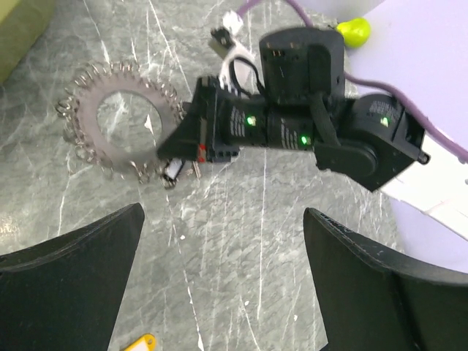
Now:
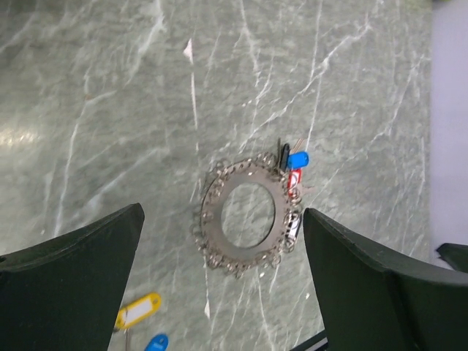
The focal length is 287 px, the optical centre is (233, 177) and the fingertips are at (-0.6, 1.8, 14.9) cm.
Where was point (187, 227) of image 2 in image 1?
[169, 268]
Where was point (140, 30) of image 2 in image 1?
[107, 115]
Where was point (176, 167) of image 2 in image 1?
[152, 218]
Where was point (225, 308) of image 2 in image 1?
[217, 340]
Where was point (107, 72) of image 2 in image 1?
[84, 151]
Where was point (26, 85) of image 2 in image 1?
[20, 172]
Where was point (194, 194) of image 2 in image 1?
[171, 238]
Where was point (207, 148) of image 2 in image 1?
[176, 198]
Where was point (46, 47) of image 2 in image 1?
[34, 140]
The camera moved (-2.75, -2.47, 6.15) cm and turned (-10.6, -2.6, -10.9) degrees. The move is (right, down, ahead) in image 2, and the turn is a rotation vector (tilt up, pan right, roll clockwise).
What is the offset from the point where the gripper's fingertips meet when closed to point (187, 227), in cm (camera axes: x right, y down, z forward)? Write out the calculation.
In image 1: (169, 268)
Lens distortion: small
Corrected for the turn = (169, 268) rotated by (10.6, 2.6, 10.9) degrees = (174, 200)
Parallax in y = 200 − 227 = -27 px
Pixels from centre = 200 − 177 = 23 px
Depth = (focal length × move down − pixels from centre × move ahead) ÷ parallax = (287 × (-2.47) − 23 × 6.15) ÷ (-27) = (-708.89 − 141.45) ÷ (-27) = -850.34 ÷ (-27) = 31.5 cm
Right of the camera = (x − centre x) × depth ÷ focal length = (187 − 233) × 31.5 ÷ 287 = -5.0 cm
Down from the camera = (y − centre y) × depth ÷ focal length = (227 − 177) × 31.5 ÷ 287 = 5.5 cm
Offset = (right, down, depth) − fingertips = (-5.0, 5.5, 31.5) − (-0.6, 1.8, 14.9) = (-4.4, 3.7, 16.6) cm
Would the fingertips close on that exact spot? no
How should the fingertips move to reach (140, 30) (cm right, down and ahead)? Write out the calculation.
In image 1: (107, 115)
Lens distortion: small
Corrected for the turn = (107, 115) rotated by (10.6, 2.6, 10.9) degrees = (134, 35)
Parallax in x = 134 − 140 = -6 px, too small to triangulate
Depth by eye ≈ 28.5 cm
Right of the camera ≈ -9.3 cm
Down from the camera ≈ -14.8 cm
Offset = (right, down, depth) − fingertips = (-9.3, -14.8, 28.5) − (-0.6, 1.8, 14.9) = (-8.7, -16.6, 13.6) cm
Would the fingertips close on that exact spot? no
